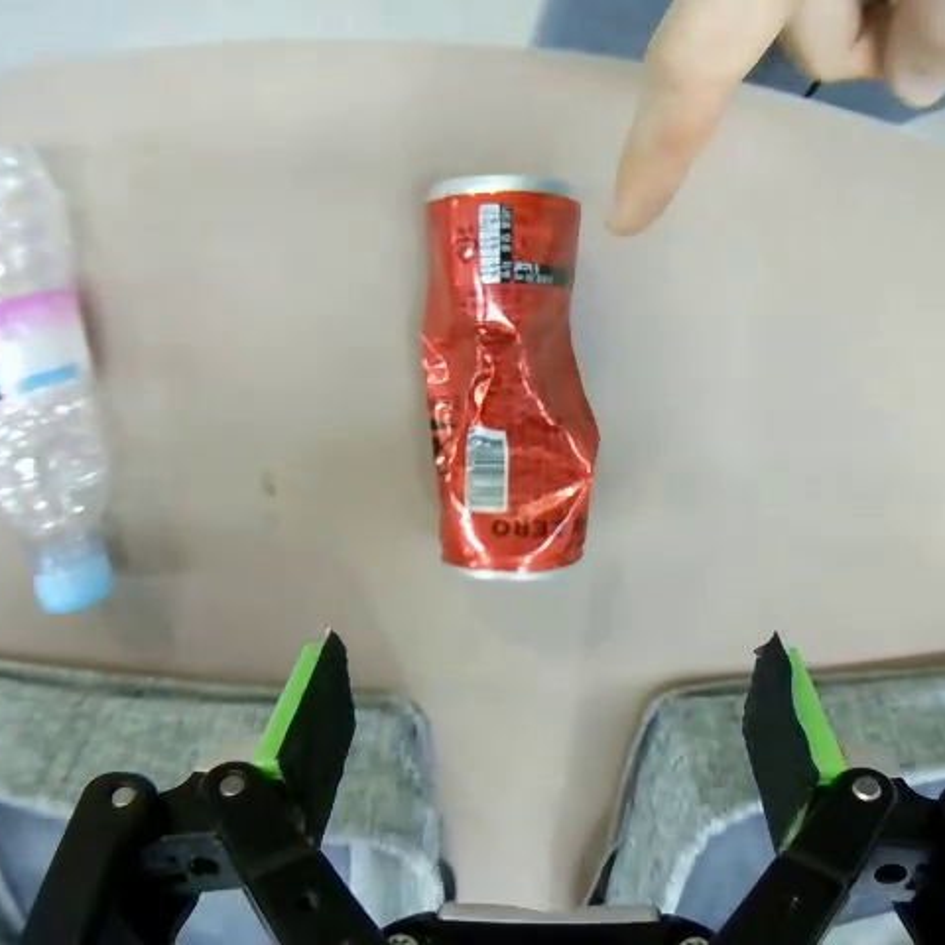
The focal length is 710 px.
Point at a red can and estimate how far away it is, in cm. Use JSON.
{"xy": [506, 377], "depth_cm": 21.6}
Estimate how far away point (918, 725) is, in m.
0.27
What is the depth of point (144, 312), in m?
0.24
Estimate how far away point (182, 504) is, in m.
0.26
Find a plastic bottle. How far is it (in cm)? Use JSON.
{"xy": [24, 363], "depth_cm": 19.3}
